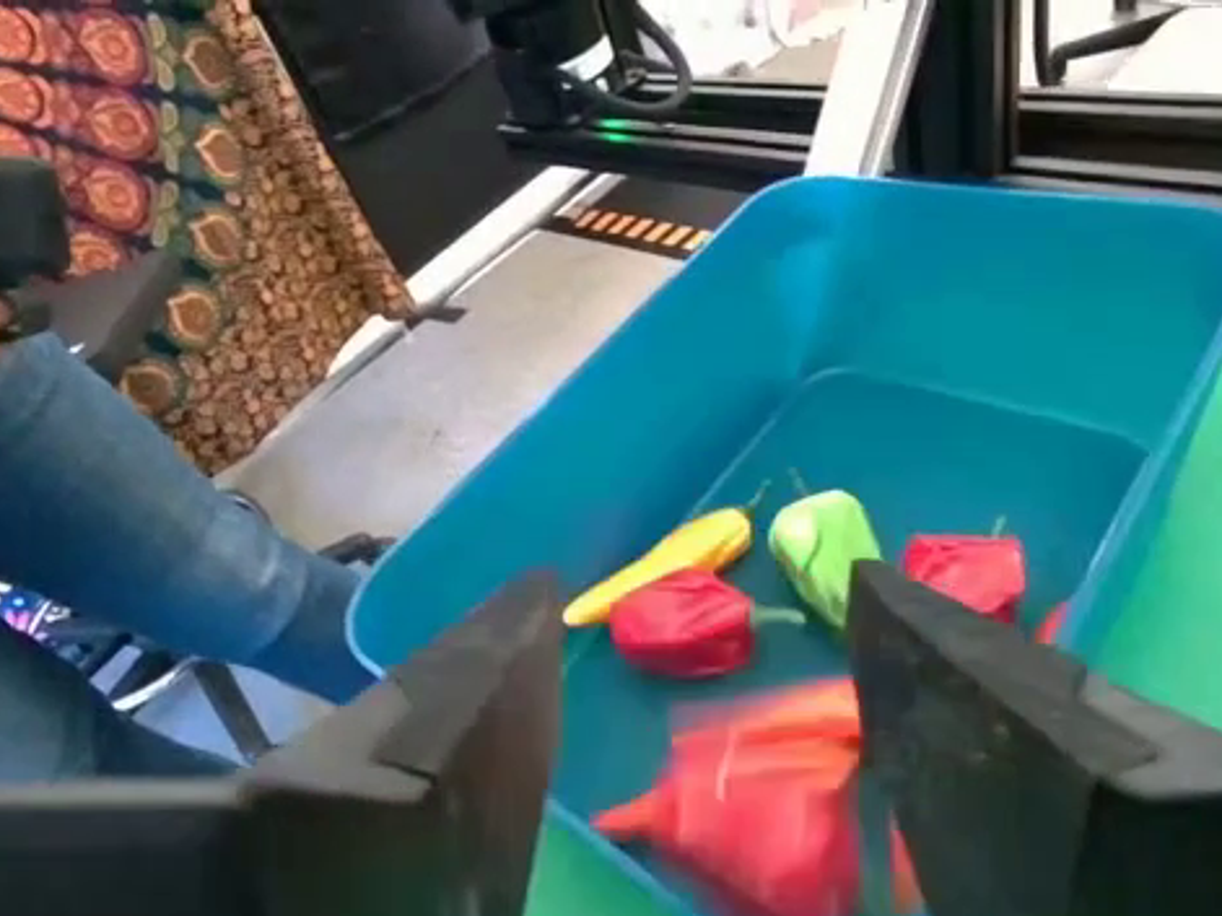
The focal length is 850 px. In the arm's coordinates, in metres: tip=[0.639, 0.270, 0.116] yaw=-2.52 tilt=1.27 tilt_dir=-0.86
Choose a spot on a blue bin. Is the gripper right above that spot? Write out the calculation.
Blue bin: pixel (1000, 312)
Where the gripper would land: (768, 861)
Gap right in the picture ~ 0.086 m
Gap up in the picture ~ 0.133 m
Picture right, in the arm's axes = (cos(yaw), sin(yaw)) = (cos(-2.52), sin(-2.52)) = (-0.813, -0.582)
Picture up, in the arm's axes = (-sin(yaw), cos(yaw)) = (0.582, -0.813)
Move = gap right * picture right + gap up * picture up = 0.086 * (-0.813, -0.582) + 0.133 * (0.582, -0.813) = (0.007, -0.158) m
Target = tip + move = (0.639, 0.270) + (0.007, -0.158) = (0.646, 0.112) m
Distance to move = sqrt(0.007**2 + (-0.158)**2) = 0.158 m
Lined up (within 0.02 m)? 0.158 >= 0.02, so no
